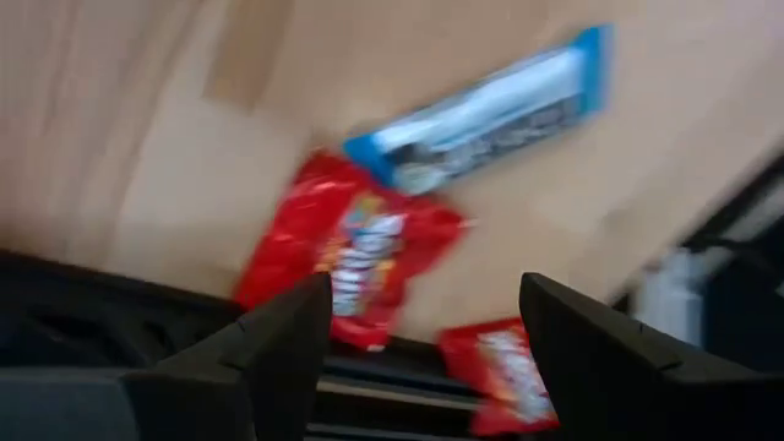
> To help a person at the camera spot the blue-and-white bar near (483, 110), should I tell them it's left or right of the red packet near (355, 256)?
(A) right
(B) left
A
> Cropping slivers off the image's upper edge, which object is lost sooner, the red packet near (355, 256) or the blue-and-white bar near (483, 110)?
(A) the blue-and-white bar
(B) the red packet
A
> Which side of the blue-and-white bar near (483, 110), right or left in the image, would need padding to protect it from a sideways knock against the red packet near (355, 256)?
(A) left
(B) right
A
